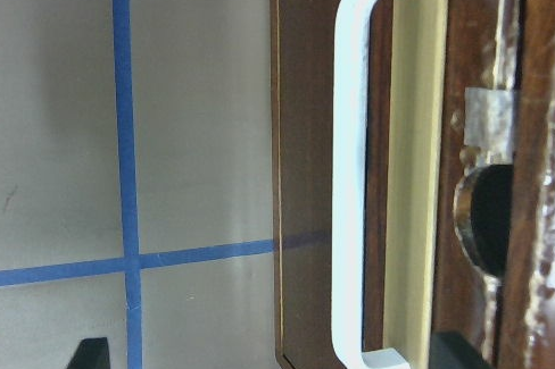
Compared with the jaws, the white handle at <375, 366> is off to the right.
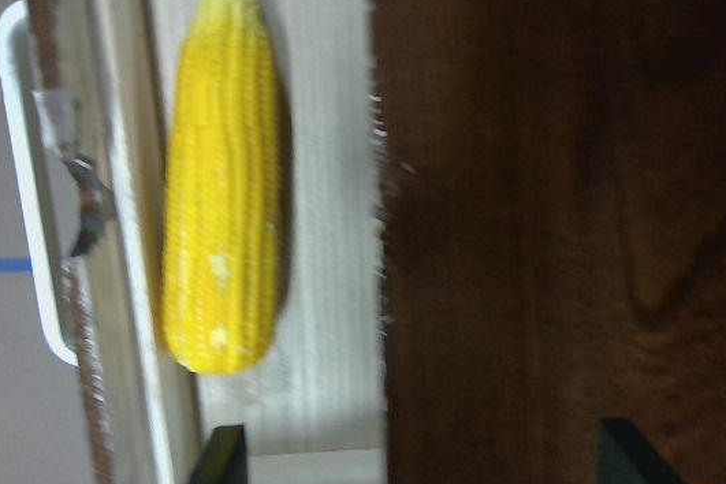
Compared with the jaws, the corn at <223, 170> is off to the left.
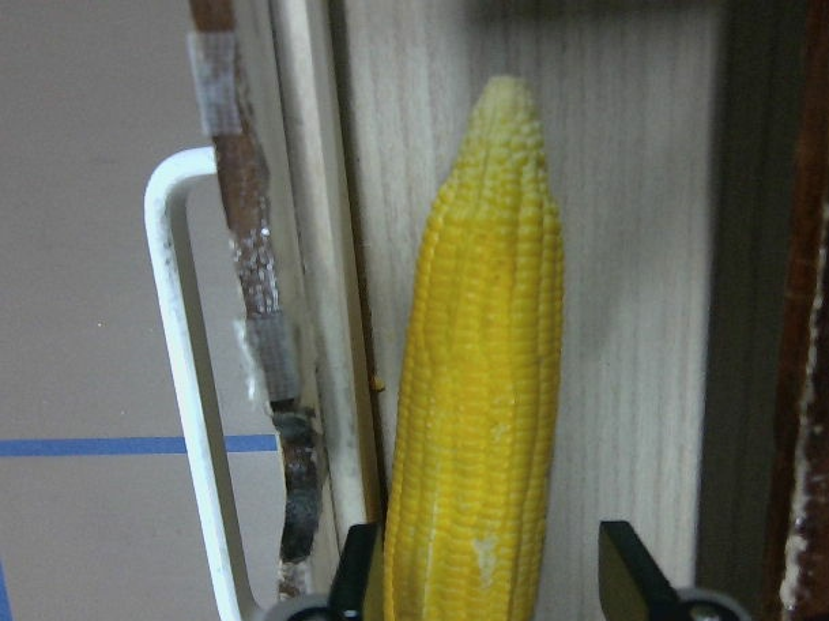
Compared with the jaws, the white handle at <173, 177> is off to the left.
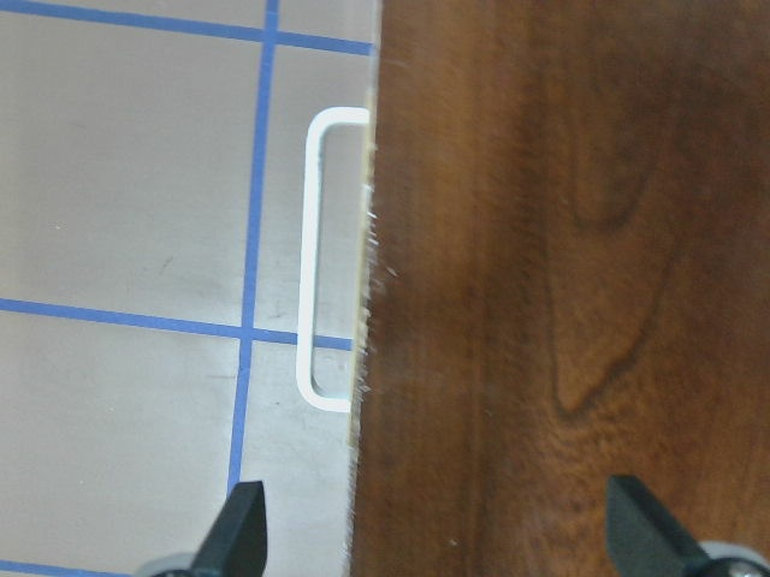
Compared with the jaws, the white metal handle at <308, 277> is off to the left.
